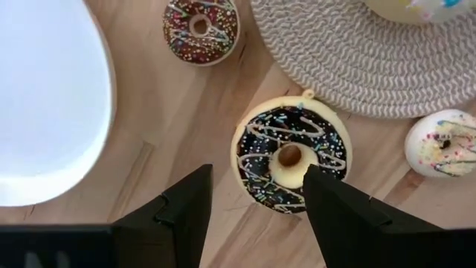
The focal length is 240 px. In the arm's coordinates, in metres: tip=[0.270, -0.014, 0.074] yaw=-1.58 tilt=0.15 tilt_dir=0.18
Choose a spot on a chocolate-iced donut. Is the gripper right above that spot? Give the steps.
Chocolate-iced donut: pixel (292, 157)
Going straight down, the gripper lands at: (258, 151)
Error right in the image ~ 0.025 m
Error up in the image ~ -0.009 m
Image right, in the arm's axes = (cos(yaw), sin(yaw)) = (cos(-1.58), sin(-1.58)) = (-0.009, -1.000)
Image up, in the arm's axes = (-sin(yaw), cos(yaw)) = (1.000, -0.009)
Move = error right * image right + error up * image up = 0.025 * (-0.009, -1.000) + (-0.009) * (1.000, -0.009) = (-0.009, -0.025) m
New position = tip + move = (0.270, -0.014) + (-0.009, -0.025) = (0.261, -0.039) m
Length of the move = sqrt((-0.009)**2 + (-0.025)**2) = 0.027 m
Lined up (within 0.02 m)? 0.027 >= 0.02, so no
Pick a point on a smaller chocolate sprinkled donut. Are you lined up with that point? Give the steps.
Smaller chocolate sprinkled donut: pixel (201, 27)
Going straight down, the gripper lands at: (258, 151)
Error right in the image ~ -0.035 m
Error up in the image ~ 0.077 m
Image right, in the arm's axes = (cos(yaw), sin(yaw)) = (cos(-1.58), sin(-1.58)) = (-0.009, -1.000)
Image up, in the arm's axes = (-sin(yaw), cos(yaw)) = (1.000, -0.009)
Move = error right * image right + error up * image up = -0.035 * (-0.009, -1.000) + 0.077 * (1.000, -0.009) = (0.077, 0.034) m
New position = tip + move = (0.270, -0.014) + (0.077, 0.034) = (0.347, 0.020) m
Length of the move = sqrt(0.077**2 + 0.034**2) = 0.084 m
Lined up (within 0.02 m)? 0.084 >= 0.02, so no
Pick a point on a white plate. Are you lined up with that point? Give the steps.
White plate: pixel (44, 97)
Going straight down, the gripper lands at: (258, 151)
Error right in the image ~ -0.141 m
Error up in the image ~ 0.036 m
Image right, in the arm's axes = (cos(yaw), sin(yaw)) = (cos(-1.58), sin(-1.58)) = (-0.009, -1.000)
Image up, in the arm's axes = (-sin(yaw), cos(yaw)) = (1.000, -0.009)
Move = error right * image right + error up * image up = -0.141 * (-0.009, -1.000) + 0.036 * (1.000, -0.009) = (0.037, 0.141) m
New position = tip + move = (0.270, -0.014) + (0.037, 0.141) = (0.307, 0.127) m
Length of the move = sqrt(0.037**2 + 0.141**2) = 0.146 m
Lined up (within 0.02 m)? 0.146 >= 0.02, so no
